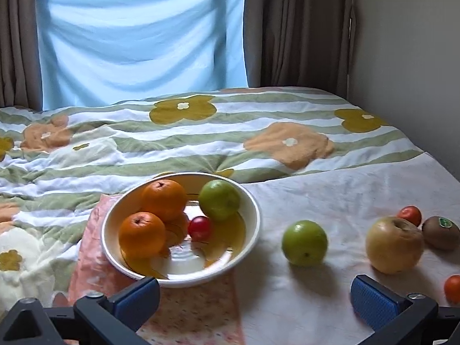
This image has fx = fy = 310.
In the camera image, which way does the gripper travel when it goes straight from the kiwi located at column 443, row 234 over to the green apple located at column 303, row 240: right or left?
left

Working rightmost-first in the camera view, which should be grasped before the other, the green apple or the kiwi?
the kiwi

